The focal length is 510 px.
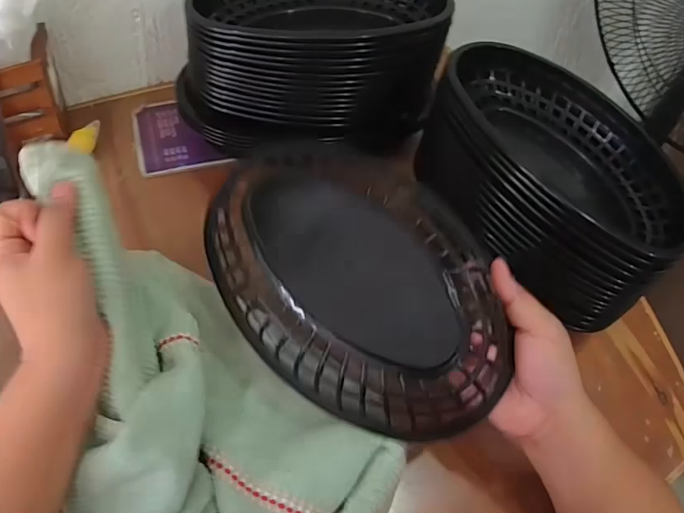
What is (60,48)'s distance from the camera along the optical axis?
0.426 meters

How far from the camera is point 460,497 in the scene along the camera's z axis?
12.91 inches

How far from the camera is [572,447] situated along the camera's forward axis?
0.278 m

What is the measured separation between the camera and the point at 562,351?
0.908 feet

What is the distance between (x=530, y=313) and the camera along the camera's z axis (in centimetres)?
28.3

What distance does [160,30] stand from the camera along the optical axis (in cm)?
46.7

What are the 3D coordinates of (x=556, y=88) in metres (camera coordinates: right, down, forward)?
(0.191, -0.138, 0.389)

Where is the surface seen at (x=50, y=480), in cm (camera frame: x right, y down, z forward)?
(-15.0, 12.6, 22.0)

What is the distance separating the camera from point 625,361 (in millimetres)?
413

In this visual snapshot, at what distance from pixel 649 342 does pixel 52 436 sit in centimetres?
50.3

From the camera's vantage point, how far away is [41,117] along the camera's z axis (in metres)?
0.391

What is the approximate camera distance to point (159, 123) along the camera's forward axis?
1.560ft

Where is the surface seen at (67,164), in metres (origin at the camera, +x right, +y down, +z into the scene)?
(-0.159, -0.055, 0.261)

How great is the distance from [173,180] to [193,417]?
25.5 cm
